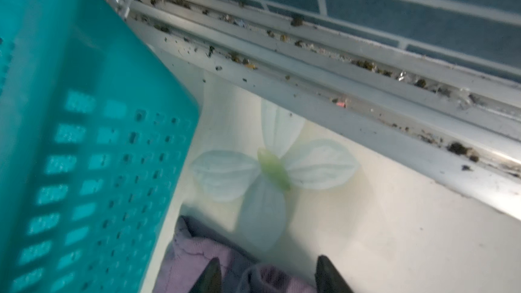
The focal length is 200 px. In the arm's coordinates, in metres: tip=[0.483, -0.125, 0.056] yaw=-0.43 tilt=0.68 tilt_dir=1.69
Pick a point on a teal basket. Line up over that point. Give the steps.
Teal basket: at (85, 116)
Where the gripper would land: (287, 238)
Error right in the image ≈ -0.044 m
Error up in the image ≈ 0.058 m
Image right, in the arm's axes = (cos(yaw), sin(yaw)) = (cos(-0.43), sin(-0.43)) = (0.909, -0.417)
Image up, in the arm's axes = (-sin(yaw), cos(yaw)) = (0.417, 0.909)
Move = error right * image right + error up * image up = -0.044 * (0.909, -0.417) + 0.058 * (0.417, 0.909) = (-0.016, 0.071) m
New position = tip + move = (0.483, -0.125) + (-0.016, 0.071) = (0.467, -0.054) m
Distance to move = sqrt((-0.016)^2 + 0.071^2) = 0.073 m
Lined up to begin with (within 0.02 m)? 0.073 >= 0.02, so no
